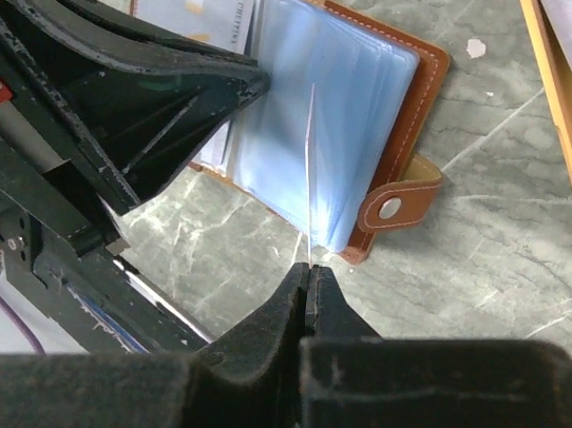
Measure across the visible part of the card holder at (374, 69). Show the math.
Actual span ≈ 9.8 cm
Edges: (271, 210), (360, 14)
Span in pixels = √((360 - 271)² + (210 - 14)²) = 215 px
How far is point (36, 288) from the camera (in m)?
0.406
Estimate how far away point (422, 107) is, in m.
0.175
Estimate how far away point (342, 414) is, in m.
0.030
